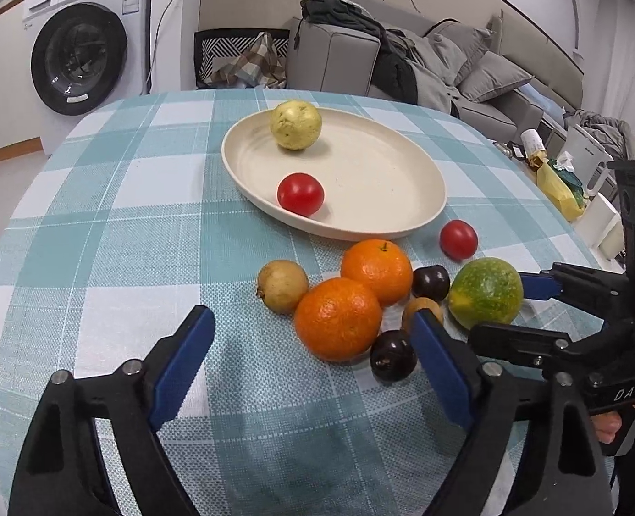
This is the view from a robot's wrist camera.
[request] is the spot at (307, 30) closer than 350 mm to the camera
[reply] nope
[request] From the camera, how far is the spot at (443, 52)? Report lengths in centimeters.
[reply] 96.2 cm
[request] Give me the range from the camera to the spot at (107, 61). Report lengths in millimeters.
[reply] 596 mm
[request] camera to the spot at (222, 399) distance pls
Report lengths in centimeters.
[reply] 11.8 cm
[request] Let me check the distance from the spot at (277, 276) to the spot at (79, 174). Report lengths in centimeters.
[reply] 23.2 cm
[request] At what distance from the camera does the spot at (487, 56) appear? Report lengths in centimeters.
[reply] 102.5 cm
